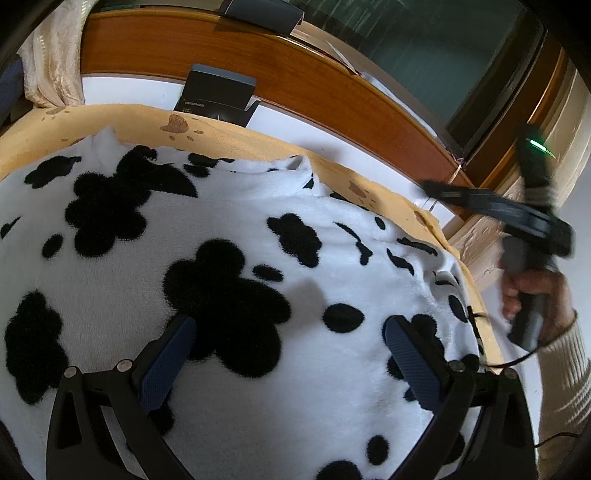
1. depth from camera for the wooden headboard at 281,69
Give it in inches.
10.2
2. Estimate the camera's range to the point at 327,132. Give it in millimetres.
357
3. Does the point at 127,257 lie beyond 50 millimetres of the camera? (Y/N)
Y
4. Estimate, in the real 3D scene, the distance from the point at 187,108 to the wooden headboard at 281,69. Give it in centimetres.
14.8
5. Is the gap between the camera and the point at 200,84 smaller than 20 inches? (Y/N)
Y
